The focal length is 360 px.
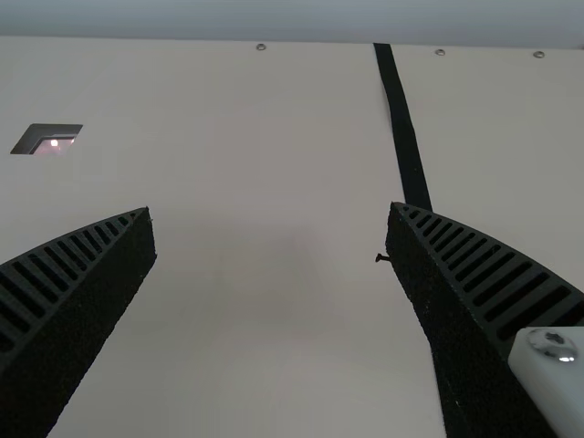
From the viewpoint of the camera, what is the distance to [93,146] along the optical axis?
0.392 m

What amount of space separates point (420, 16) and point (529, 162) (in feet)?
0.943

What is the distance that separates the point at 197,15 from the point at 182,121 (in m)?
0.234

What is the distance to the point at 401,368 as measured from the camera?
0.840 ft

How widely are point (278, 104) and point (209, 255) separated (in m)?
0.220

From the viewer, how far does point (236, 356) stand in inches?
10.27

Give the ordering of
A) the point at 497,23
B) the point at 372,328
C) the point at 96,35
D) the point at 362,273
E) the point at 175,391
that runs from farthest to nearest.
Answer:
the point at 96,35, the point at 497,23, the point at 362,273, the point at 372,328, the point at 175,391

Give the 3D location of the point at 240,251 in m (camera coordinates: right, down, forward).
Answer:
(-0.046, 0.029, 0.314)

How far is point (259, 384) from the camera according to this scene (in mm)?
250

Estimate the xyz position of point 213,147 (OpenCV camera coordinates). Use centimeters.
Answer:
(-8.7, -7.8, 39.1)

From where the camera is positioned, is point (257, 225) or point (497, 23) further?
point (497, 23)

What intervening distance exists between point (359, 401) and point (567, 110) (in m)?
0.431

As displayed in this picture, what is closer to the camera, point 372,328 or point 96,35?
point 372,328

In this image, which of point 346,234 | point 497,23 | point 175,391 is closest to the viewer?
point 175,391

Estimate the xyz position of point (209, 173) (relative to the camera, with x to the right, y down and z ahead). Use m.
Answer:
(-0.085, -0.046, 0.368)

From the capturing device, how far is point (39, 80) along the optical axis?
46.7 cm

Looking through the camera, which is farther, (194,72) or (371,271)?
(194,72)

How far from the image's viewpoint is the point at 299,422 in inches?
9.27

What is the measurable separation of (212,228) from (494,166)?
0.297m

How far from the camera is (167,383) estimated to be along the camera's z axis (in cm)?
24.9

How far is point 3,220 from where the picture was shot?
1.090ft

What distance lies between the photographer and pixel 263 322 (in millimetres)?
276

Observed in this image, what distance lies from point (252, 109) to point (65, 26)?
38.5 centimetres
